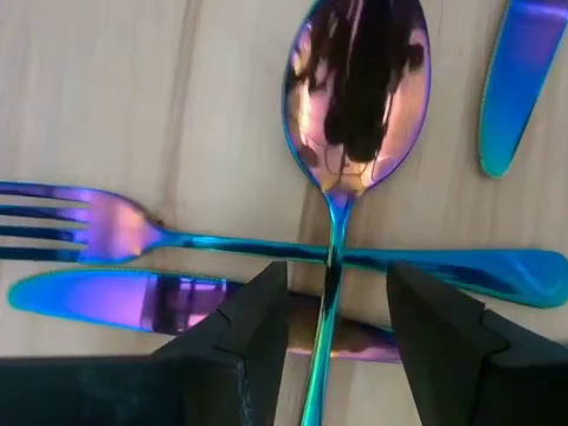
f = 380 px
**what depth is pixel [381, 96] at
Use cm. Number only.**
11.3

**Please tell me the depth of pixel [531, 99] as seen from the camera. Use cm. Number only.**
12.0

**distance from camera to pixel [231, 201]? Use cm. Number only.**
13.1

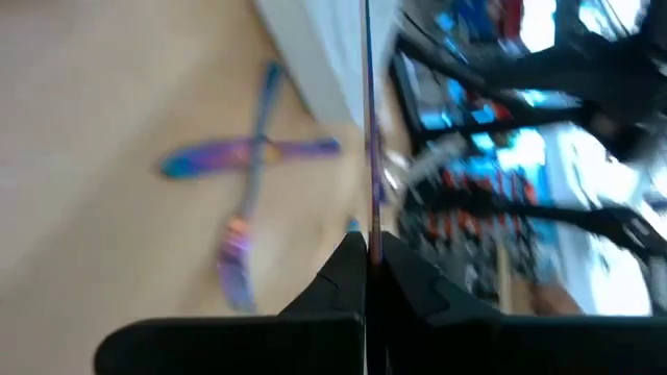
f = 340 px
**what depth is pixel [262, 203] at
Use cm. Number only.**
25.7

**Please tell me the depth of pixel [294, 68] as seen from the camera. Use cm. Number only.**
29.8

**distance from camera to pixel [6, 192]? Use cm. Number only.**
12.1

